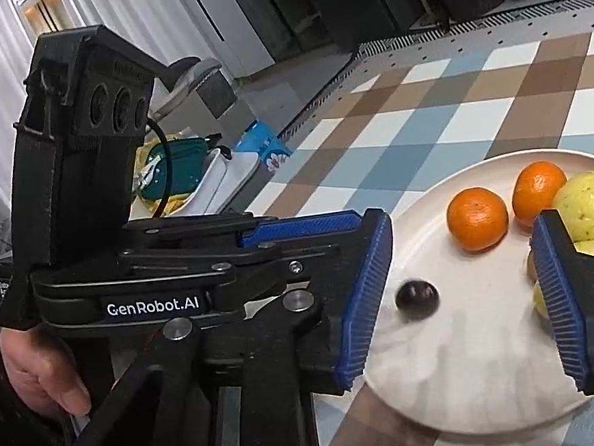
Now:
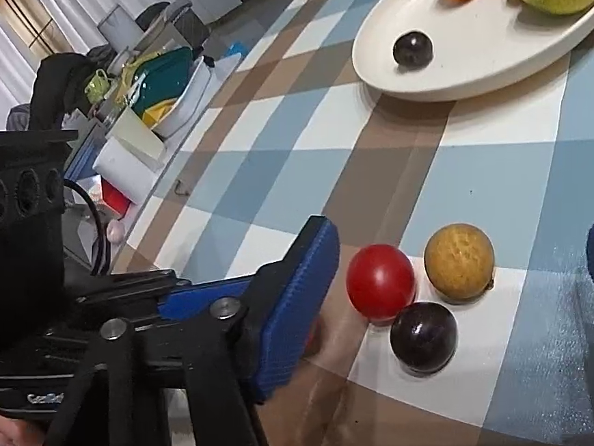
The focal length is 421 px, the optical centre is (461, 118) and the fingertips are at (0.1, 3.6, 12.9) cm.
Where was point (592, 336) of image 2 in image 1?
out of view
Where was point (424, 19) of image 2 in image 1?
[434, 264]
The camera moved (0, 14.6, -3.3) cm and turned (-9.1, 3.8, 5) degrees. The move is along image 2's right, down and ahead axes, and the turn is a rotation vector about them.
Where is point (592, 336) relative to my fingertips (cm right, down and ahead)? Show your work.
Same point in image 1: out of view, so can't triangulate
Estimated depth ~ 14.3 cm
Right of the camera ~ 5.2 cm
Down from the camera ~ 8.5 cm
From the fingertips = (right, down, depth) - fingertips = (5.2, 8.5, 14.3) - (0.1, 3.6, 12.9) = (5.1, 4.9, 1.4) cm
Between the fingers? no
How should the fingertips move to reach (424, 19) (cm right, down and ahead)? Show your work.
Same point in image 1: (434, 264)
Lens distortion: small
Corrected for the turn = (434, 264) rotated by (9.1, -3.8, -5) degrees = (417, 196)
Disparity in y = 196 - 19 = 177 px
Pixels from centre = 196 - 118 = 78 px
Depth = (focal length * move down - pixels from centre * move ahead) / disparity = (421 * 14.6 - 78 * (-3.3)) / 177 = (6146.6 - (-257.4)) / 177 = 6404 / 177 = 36.2 cm
Right of the camera ~ -3.2 cm
Down from the camera ~ -8.7 cm
From the fingertips = (right, down, depth) - fingertips = (-3.2, -8.7, 36.2) - (0.1, 3.6, 12.9) = (-3.3, -12.3, 23.3) cm
Between the fingers? no
